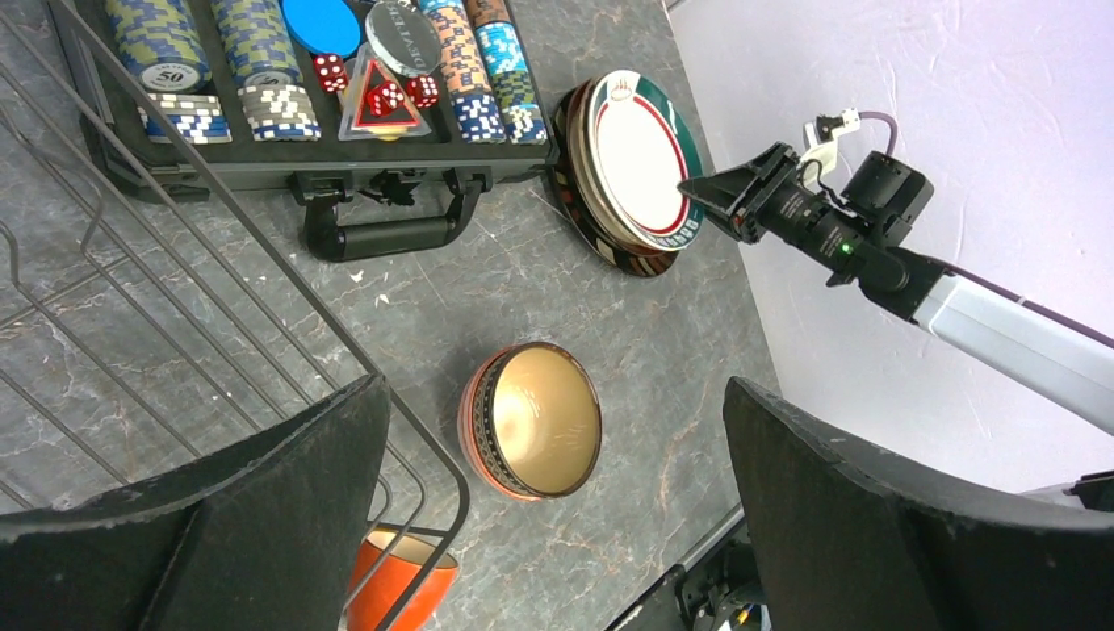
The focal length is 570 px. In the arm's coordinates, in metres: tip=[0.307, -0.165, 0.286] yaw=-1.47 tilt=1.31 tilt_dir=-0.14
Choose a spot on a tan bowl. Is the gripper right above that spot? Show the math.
Tan bowl: at (540, 421)
Where the gripper would land: (256, 461)
Error right in the picture ≈ 0.198 m
Error up in the picture ≈ 0.041 m
Picture right, in the arm's axes = (cos(yaw), sin(yaw)) = (cos(-1.47), sin(-1.47)) = (0.101, -0.995)
Picture up, in the arm's axes = (-sin(yaw), cos(yaw)) = (0.995, 0.101)
Move = error right · picture right + error up · picture up = 0.198 · (0.101, -0.995) + 0.041 · (0.995, 0.101) = (0.061, -0.193) m
Target = tip + move = (0.307, -0.165) + (0.061, -0.193) = (0.368, -0.358) m
Length of the move = √(0.061² + (-0.193)²) = 0.202 m
Lined up (within 0.02 m)? 0.202 ≥ 0.02, so no
